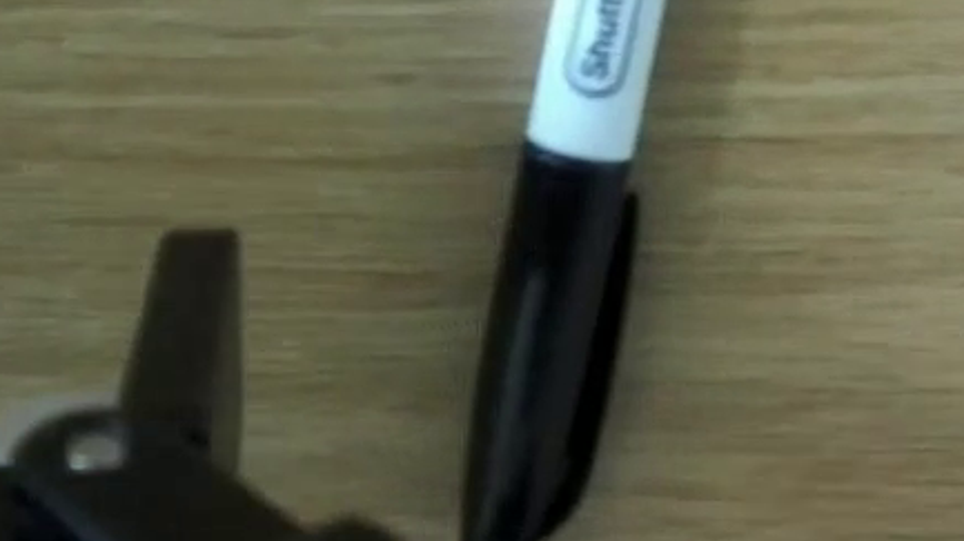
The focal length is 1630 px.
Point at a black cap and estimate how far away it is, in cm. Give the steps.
Pixel: (573, 203)
Opposite edges: (483, 350), (610, 375)
Size in pixels = sqrt((610 - 483)^2 + (375 - 350)^2) = 129 px
Physical size: about 1.6 cm
Distance from the camera = focal length * physical size / size in pixels = 1630 * 1.6 / 129 = 20.2 cm
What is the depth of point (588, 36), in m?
0.184
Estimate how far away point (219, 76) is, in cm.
19.0
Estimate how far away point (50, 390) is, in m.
0.197
